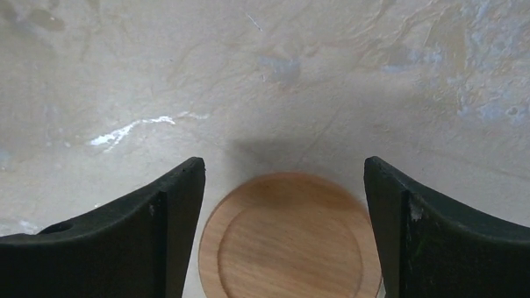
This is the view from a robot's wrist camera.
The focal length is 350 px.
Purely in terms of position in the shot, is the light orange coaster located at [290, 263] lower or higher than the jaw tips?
In the shot, the light orange coaster located at [290, 263] appears lower than the jaw tips.
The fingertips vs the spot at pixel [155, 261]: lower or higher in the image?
The fingertips are higher in the image.
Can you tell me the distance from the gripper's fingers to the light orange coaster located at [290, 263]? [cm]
The light orange coaster located at [290, 263] is 5.4 centimeters away.
